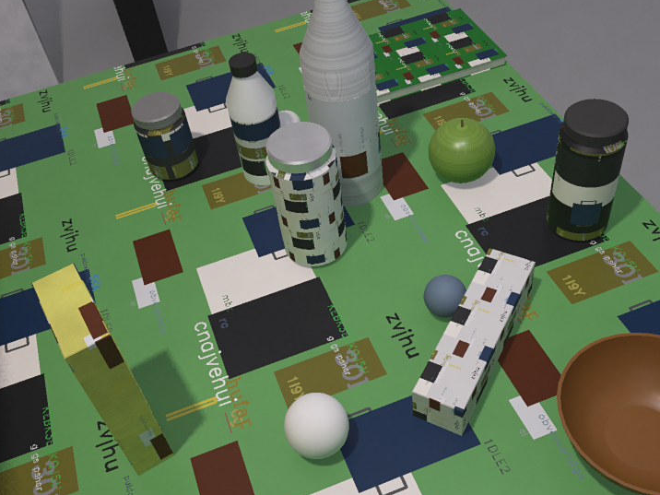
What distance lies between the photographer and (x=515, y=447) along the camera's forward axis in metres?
0.660

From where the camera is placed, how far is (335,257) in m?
0.822

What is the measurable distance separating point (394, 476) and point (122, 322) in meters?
0.335

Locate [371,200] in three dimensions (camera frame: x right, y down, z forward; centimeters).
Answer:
(4.9, -5.5, 88.8)

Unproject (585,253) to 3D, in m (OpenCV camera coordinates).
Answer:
(0.268, 0.007, 0.800)

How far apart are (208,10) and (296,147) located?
6.952 ft

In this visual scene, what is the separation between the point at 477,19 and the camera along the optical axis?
2.453 metres

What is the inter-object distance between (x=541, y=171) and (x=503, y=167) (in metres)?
0.044

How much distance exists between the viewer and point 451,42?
106.6cm

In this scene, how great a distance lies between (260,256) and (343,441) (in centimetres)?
26.5

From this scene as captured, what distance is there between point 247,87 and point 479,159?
0.270 m

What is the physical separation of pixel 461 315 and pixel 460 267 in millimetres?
104

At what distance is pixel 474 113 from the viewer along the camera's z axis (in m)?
0.977

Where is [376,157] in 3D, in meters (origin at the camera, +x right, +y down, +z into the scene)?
(0.052, -0.102, 0.854)

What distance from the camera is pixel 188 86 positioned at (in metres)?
1.088

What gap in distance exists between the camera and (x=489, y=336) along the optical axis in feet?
2.268

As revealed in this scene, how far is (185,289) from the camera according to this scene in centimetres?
82.4

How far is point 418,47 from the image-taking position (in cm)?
106.6
